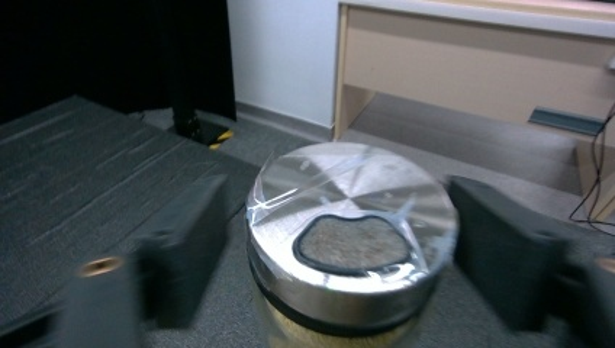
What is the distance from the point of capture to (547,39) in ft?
2.581

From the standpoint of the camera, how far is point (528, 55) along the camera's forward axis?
822 millimetres

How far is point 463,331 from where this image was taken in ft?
1.094

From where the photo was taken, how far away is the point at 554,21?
0.749 meters
